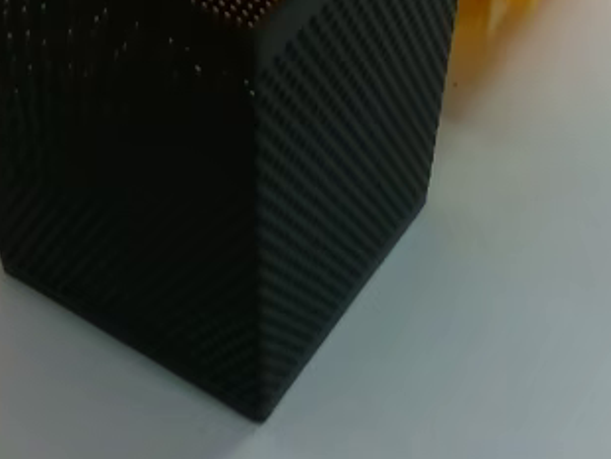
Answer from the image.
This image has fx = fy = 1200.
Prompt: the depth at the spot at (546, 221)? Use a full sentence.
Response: In camera coordinates, the spot at (546, 221) has a depth of 28.2 centimeters.

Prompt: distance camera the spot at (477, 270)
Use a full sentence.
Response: The camera sees the spot at (477, 270) at a depth of 27.3 centimeters.

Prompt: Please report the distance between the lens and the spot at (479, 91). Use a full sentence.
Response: The scene depth at the spot at (479, 91) is 30.8 centimeters.

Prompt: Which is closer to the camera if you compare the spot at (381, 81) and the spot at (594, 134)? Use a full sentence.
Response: Of the spot at (381, 81) and the spot at (594, 134), the lower depth value goes to the spot at (381, 81).

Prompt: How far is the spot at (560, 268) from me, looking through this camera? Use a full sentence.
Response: The camera is separated from the spot at (560, 268) by 27.4 centimeters.

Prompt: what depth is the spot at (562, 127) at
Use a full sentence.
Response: Looking through the camera, the spot at (562, 127) is about 30.0 centimeters away.

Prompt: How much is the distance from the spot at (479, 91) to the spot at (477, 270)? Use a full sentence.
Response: The real-world distance between the spot at (479, 91) and the spot at (477, 270) is approximately 5.7 centimeters.

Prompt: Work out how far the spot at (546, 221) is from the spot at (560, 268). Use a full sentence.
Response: The 3D distance between the spot at (546, 221) and the spot at (560, 268) comes to 1.3 centimeters.

